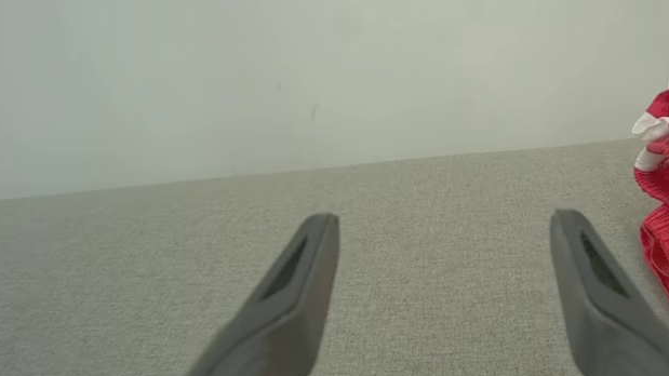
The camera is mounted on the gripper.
deeper object, point [494, 37] vs point [154, 128]	point [154, 128]
point [282, 150] range from camera	0.698 m
point [179, 341] camera depth	0.309 m
point [3, 312] depth (from camera)	0.373 m
